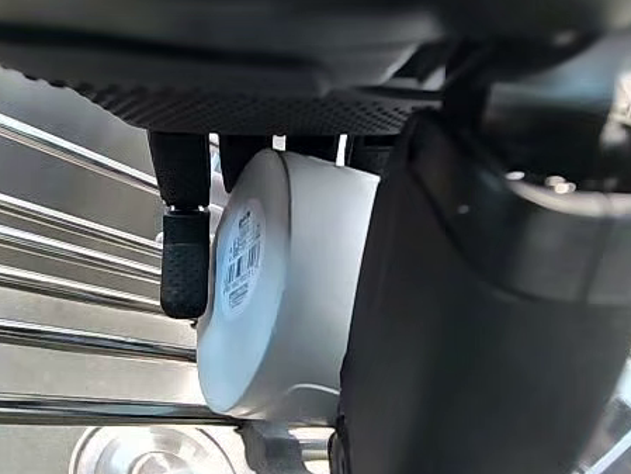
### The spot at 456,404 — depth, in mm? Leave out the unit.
50

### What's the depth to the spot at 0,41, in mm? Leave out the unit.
46

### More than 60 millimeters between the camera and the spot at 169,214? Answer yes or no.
Yes.

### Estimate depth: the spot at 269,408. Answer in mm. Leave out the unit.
85

